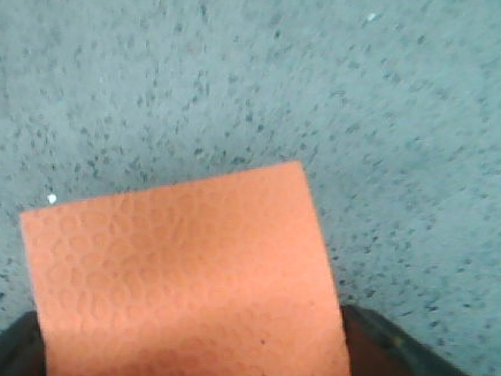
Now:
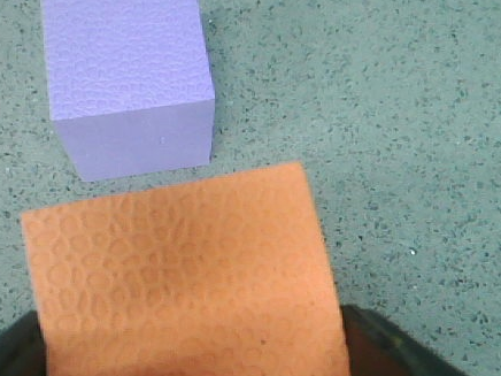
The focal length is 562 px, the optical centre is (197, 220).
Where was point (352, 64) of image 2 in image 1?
[63, 48]
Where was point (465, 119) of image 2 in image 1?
[202, 126]
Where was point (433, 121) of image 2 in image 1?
[159, 128]
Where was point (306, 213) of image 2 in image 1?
moved
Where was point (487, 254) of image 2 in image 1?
hidden
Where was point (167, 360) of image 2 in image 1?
moved
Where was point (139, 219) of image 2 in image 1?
moved
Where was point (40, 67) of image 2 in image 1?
out of view
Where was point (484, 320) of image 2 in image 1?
out of view
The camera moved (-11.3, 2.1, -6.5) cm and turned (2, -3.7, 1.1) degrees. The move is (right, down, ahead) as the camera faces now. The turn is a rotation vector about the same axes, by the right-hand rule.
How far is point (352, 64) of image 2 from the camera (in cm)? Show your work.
Match in image 1: (63, 48)
Lens distortion: small
Without the rotation = (63, 48) rotated by (-2, 3.7, -1.1) degrees = (99, 74)
Shift in x = 99 − 352 = -253 px
Pixels from centre = 99 − 197 = -98 px
Depth = (focal length × move right − pixels from centre × move ahead) / shift = (562 × (-11.3) − (-98) × (-6.5)) / (-253) = (-6350.6 − 637) / (-253) = -6987.6 / (-253) = 27.6 cm
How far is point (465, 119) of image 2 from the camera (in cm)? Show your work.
Match in image 1: (202, 126)
Lens distortion: small
Without the rotation = (202, 126) rotated by (-2, 3.7, -1.1) degrees = (237, 145)
Shift in x = 237 − 465 = -228 px
Pixels from centre = 237 − 197 = 40 px
Depth = (focal length × move right − pixels from centre × move ahead) / shift = (562 × (-11.3) − 40 × (-6.5)) / (-228) = (-6350.6 − (-260)) / (-228) = -6090.6 / (-228) = 26.7 cm
